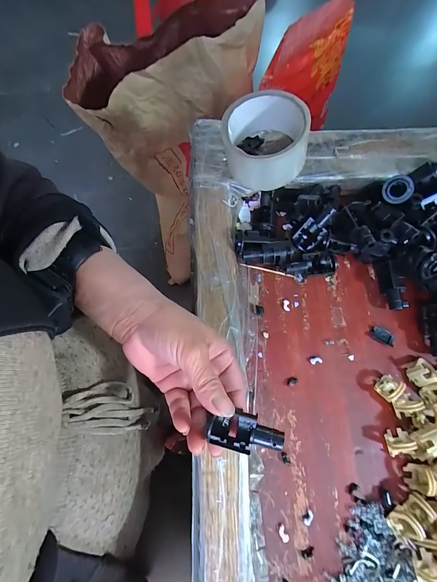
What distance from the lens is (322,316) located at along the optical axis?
31.4 centimetres

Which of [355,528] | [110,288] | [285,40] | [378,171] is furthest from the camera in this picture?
[285,40]

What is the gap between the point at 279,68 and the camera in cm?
51.1

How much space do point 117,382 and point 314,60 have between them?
626 mm

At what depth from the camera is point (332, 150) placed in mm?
337

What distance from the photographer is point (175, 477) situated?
1.221 feet

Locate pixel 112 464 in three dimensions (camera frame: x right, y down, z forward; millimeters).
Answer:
(-92, 151, 258)

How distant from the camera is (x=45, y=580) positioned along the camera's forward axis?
0.155 metres

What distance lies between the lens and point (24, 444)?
14.9 centimetres

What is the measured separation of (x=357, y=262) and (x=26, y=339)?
31.7 cm

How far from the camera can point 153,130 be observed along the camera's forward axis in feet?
2.088

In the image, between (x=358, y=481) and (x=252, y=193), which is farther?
(x=252, y=193)

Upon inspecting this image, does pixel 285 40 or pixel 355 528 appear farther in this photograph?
pixel 285 40

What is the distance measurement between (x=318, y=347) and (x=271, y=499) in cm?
14.5

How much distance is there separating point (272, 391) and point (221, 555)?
13.6cm

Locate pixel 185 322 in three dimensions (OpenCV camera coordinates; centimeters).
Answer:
(-2.4, 2.3, 22.0)

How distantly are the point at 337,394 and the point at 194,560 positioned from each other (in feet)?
0.619

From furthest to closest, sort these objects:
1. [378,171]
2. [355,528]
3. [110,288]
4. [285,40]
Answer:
[285,40] → [378,171] → [355,528] → [110,288]

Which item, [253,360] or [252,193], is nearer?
[253,360]

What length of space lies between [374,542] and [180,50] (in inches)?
26.17

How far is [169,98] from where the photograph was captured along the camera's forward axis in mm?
562

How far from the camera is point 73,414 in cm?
23.6

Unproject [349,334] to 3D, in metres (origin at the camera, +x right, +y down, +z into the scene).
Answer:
(0.138, 0.046, 0.310)
